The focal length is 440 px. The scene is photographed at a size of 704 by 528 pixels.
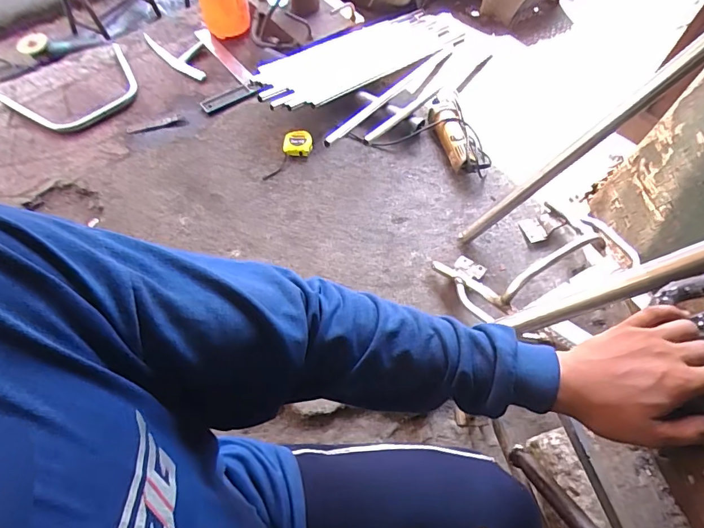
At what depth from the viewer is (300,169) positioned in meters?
1.073

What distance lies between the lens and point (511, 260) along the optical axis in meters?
0.977

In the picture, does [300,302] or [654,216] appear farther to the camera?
[654,216]

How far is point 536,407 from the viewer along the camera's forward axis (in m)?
0.357

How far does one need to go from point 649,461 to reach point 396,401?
455 mm

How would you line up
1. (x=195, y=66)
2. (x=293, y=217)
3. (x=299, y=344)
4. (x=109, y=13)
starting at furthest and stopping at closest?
(x=109, y=13) > (x=195, y=66) > (x=293, y=217) > (x=299, y=344)

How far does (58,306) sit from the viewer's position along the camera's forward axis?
0.664 feet

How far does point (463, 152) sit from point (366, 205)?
0.912 feet

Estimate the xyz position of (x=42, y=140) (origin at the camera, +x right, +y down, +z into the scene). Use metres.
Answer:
(-0.721, -0.288, 1.017)

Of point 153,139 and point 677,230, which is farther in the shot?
point 153,139

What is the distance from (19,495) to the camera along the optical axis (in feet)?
0.562

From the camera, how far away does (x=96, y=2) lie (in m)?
1.376

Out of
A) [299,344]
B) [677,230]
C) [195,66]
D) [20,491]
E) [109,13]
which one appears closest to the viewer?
[20,491]

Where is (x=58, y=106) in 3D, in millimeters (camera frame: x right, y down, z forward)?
(-721, -386, 1071)

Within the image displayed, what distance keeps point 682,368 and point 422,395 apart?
0.649ft

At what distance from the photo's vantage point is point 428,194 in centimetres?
105.7

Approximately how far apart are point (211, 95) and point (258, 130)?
16.7 cm

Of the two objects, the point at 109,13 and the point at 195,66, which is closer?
the point at 195,66

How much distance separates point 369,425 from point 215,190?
619 millimetres

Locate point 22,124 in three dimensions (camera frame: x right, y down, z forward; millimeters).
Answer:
(-772, -326, 1022)

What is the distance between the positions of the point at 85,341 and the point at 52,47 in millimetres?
1421

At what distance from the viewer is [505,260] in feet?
3.210

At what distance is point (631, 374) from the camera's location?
33.9 centimetres
